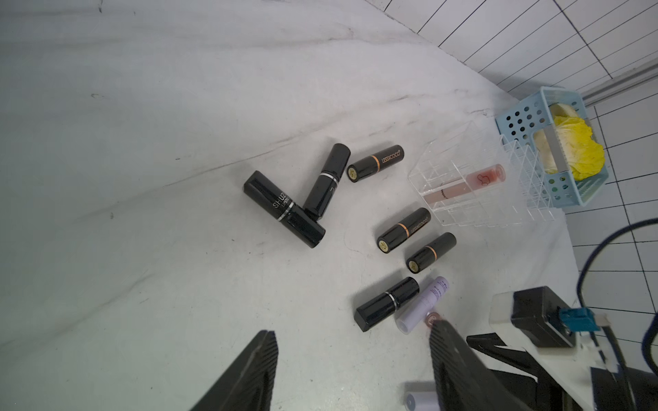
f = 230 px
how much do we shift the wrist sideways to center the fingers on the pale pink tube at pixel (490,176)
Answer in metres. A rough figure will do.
0.16 metres right
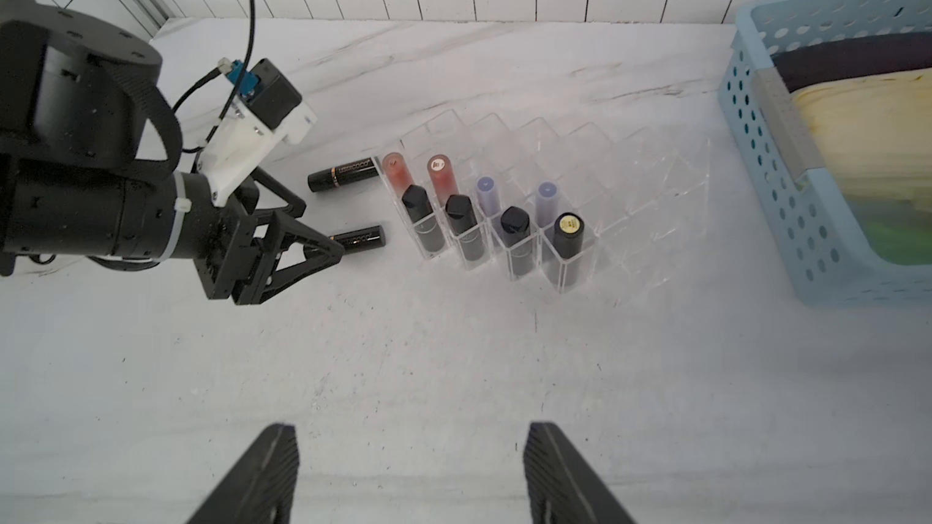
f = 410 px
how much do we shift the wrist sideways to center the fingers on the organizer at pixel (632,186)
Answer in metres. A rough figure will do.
0.19 metres right
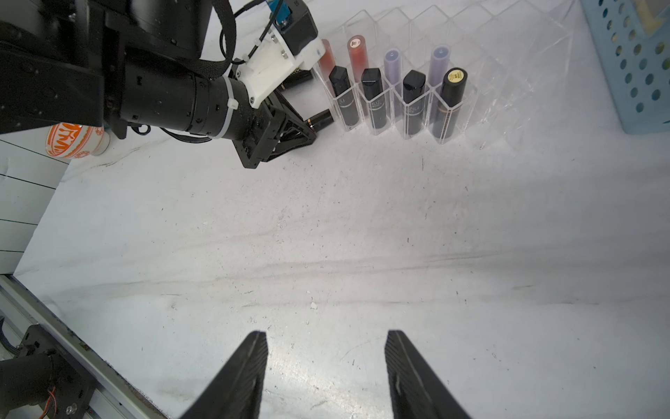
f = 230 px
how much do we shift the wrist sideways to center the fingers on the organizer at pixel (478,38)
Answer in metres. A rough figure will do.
0.19 metres right
